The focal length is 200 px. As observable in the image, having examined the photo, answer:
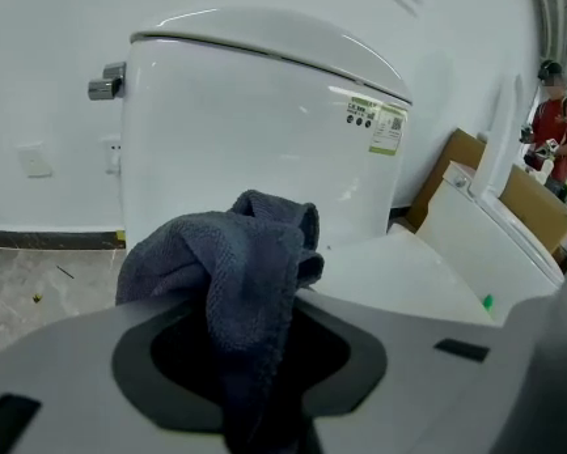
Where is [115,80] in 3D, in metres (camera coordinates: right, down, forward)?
(-0.123, -0.108, 0.088)

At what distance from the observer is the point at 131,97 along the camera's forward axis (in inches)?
4.06

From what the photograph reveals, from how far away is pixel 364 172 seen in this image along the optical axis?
0.282 metres

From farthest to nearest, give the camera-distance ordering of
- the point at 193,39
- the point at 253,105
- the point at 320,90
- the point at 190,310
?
the point at 320,90
the point at 253,105
the point at 193,39
the point at 190,310

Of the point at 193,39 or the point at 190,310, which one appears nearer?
the point at 190,310

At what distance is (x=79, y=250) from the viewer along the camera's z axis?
0.432 metres

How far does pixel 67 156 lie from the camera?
27.4 cm

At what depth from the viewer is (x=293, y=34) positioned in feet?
0.429

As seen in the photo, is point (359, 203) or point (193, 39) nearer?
point (193, 39)

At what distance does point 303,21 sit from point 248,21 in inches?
2.24

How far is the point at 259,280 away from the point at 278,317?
1.6 cm

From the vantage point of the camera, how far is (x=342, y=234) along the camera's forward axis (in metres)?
0.317

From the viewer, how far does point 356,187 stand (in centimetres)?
29.2

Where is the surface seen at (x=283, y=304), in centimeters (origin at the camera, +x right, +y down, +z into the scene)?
(0.1, 3.1, 7.8)

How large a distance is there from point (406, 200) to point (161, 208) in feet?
4.406

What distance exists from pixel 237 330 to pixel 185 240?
4.6 centimetres

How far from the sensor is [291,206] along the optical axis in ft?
0.370

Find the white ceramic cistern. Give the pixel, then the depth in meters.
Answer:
[246, 110], 0.156 meters
